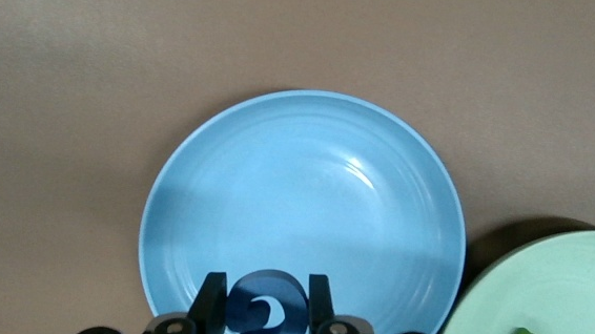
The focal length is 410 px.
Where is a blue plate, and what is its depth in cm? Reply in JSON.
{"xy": [300, 184], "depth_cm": 26.0}
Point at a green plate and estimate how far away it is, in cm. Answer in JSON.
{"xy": [558, 289], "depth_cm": 27.8}
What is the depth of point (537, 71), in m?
0.26
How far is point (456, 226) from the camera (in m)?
0.24
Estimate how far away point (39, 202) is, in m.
0.26
